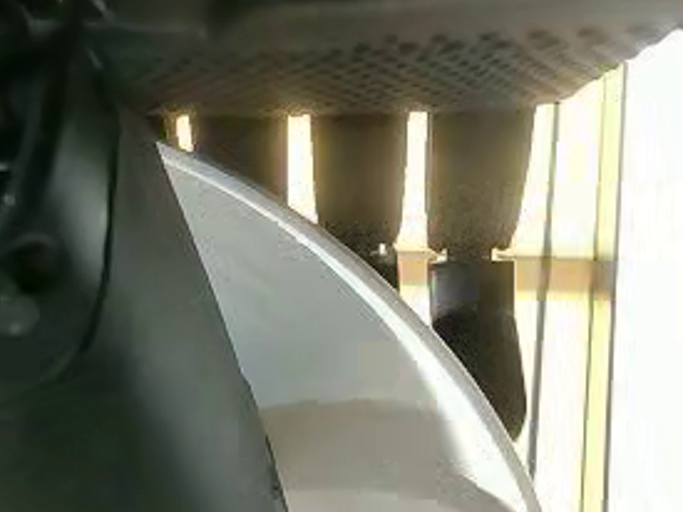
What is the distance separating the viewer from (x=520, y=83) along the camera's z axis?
78mm

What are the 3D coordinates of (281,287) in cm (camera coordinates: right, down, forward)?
(-0.8, 0.4, 9.7)

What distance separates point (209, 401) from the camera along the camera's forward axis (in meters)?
0.062

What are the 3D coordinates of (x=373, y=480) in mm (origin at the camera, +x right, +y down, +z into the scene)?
(6, 38, 123)

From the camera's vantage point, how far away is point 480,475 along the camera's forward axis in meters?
0.110

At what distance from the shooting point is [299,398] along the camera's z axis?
113mm

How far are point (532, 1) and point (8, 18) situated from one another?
3.4cm

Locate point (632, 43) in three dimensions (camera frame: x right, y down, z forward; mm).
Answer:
(23, -17, 68)

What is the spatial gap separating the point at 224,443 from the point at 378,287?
2.9cm

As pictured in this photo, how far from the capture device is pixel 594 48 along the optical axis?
2.64 inches

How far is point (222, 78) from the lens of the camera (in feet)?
0.208

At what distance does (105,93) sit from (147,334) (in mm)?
16

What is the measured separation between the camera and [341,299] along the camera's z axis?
0.097 m

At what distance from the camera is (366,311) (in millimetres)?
96

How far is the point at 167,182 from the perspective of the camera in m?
0.070

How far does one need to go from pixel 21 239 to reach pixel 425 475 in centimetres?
9.1

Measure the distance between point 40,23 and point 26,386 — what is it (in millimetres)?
22
